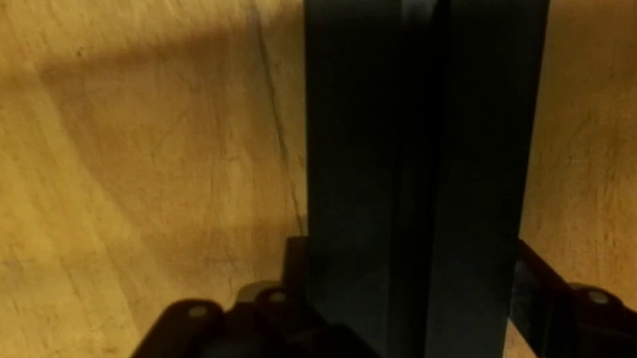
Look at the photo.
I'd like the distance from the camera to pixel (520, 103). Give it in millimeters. It's about 141 mm away.
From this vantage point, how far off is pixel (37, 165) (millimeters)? 179 mm or so.
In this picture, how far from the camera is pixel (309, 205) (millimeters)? The camera is 153 mm from pixel (309, 205).
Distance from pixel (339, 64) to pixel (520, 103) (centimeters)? About 5.3 cm.
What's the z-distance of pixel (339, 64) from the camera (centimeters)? Pixel (339, 64) sits about 13.9 cm away.
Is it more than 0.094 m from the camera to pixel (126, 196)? Yes.
